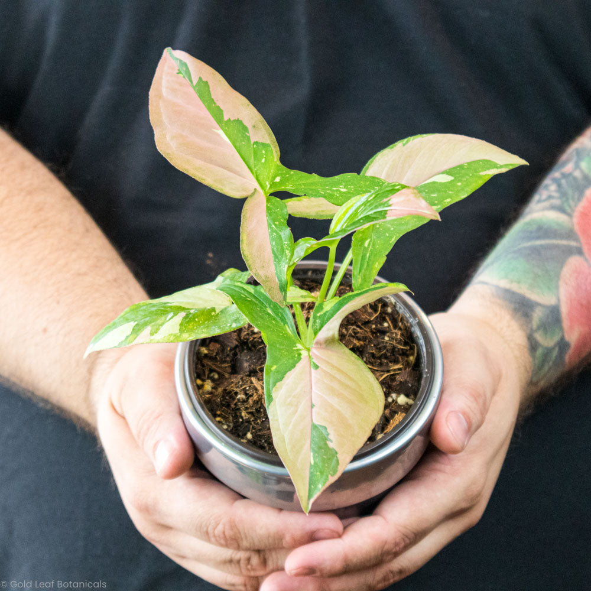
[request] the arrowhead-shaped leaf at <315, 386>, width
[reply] Around 45 mm, I'd say.
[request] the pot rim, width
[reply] Around 123 mm, I'd say.
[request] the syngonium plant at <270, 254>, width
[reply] Around 201 mm, I'd say.
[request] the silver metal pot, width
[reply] Around 122 mm, I'd say.
